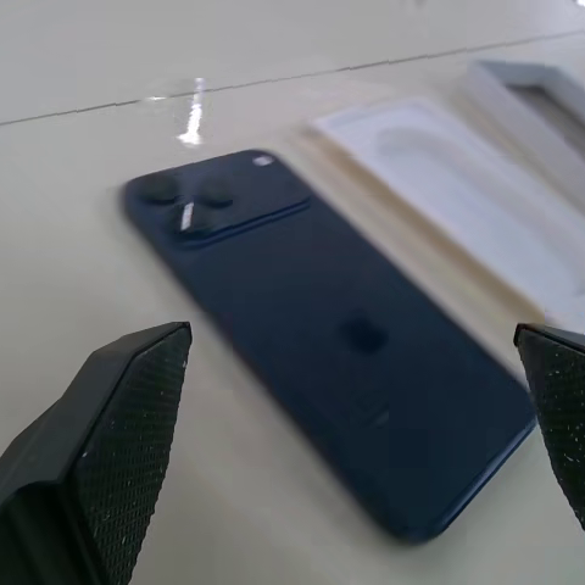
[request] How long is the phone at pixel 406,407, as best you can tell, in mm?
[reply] 162 mm.
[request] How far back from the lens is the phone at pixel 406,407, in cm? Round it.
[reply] 15 cm.
